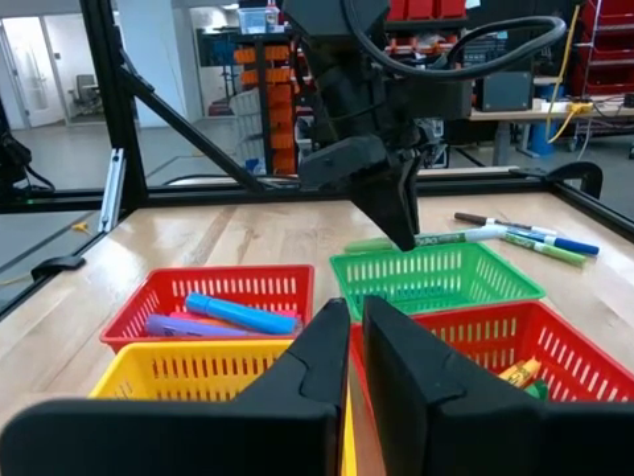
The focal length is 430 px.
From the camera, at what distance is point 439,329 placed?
320 millimetres

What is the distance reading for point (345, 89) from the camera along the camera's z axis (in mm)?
323

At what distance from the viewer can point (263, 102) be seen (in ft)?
8.719

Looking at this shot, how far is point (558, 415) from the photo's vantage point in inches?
1.43

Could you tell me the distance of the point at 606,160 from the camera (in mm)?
3773

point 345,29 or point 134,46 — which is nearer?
point 345,29

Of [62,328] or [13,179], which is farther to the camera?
[13,179]

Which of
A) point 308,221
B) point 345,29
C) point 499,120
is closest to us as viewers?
point 345,29

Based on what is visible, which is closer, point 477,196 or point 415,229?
point 415,229

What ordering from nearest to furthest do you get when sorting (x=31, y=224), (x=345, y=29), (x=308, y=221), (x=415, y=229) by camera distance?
(x=345, y=29) → (x=415, y=229) → (x=308, y=221) → (x=31, y=224)

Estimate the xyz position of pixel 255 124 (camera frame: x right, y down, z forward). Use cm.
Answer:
(-39.2, -72.0, 276.3)

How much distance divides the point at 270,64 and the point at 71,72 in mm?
3019

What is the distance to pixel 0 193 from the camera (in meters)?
0.788

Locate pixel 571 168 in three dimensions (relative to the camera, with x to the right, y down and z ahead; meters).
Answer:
(0.423, -0.115, 0.723)

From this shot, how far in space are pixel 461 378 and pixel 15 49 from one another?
17.994ft

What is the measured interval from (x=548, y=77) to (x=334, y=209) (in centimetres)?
296.2

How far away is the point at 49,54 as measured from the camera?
4.368 m

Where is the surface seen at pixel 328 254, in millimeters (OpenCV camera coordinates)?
(14, 21, 554)

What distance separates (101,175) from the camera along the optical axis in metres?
2.858

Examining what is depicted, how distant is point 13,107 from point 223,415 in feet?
17.983

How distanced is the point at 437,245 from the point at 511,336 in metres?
0.123

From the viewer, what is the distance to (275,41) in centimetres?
257.9

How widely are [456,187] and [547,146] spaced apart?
123.80 inches
